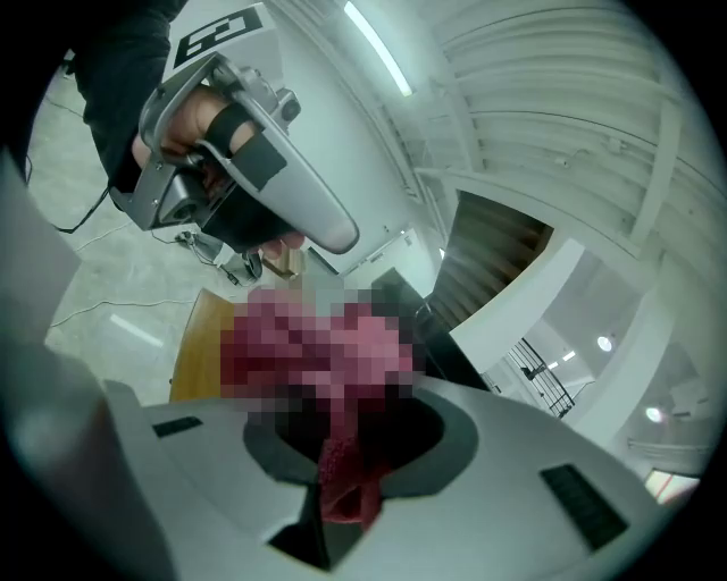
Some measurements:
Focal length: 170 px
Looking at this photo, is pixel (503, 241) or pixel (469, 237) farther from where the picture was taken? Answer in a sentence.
Pixel (469, 237) is further away.
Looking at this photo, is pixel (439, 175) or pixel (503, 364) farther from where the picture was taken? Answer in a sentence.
Pixel (503, 364) is further away.
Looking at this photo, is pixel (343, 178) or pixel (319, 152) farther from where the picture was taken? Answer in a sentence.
Pixel (343, 178) is further away.
